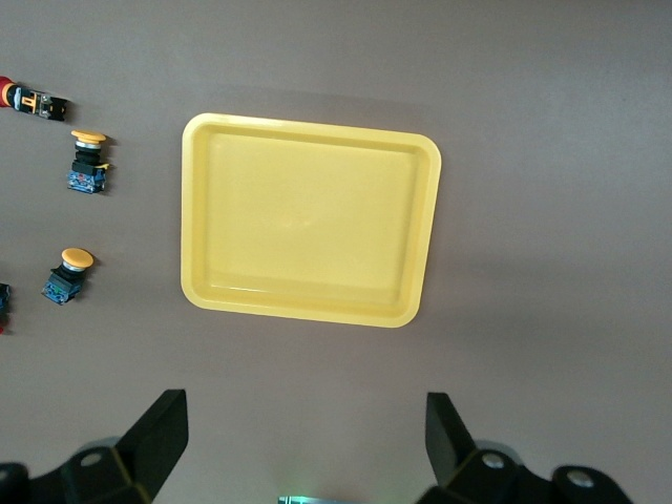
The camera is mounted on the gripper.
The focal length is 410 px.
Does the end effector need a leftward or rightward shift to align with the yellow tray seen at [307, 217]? left
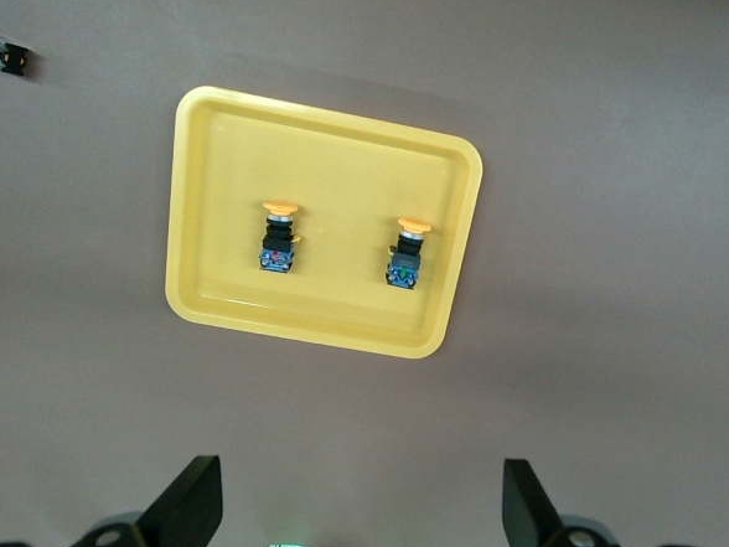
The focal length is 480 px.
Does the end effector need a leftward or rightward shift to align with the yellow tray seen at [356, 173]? left
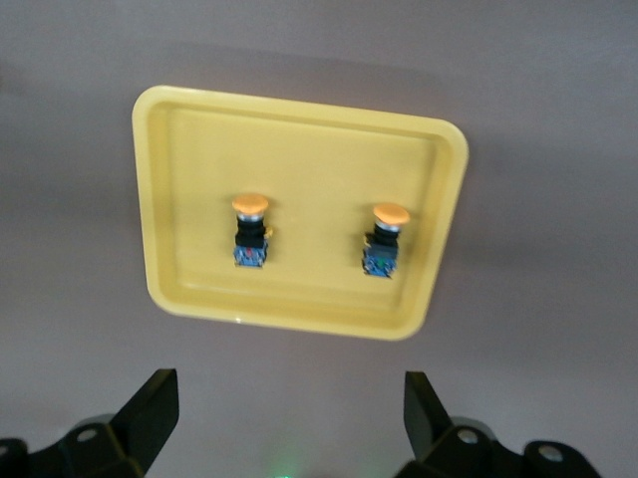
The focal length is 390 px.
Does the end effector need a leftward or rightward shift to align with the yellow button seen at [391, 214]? right
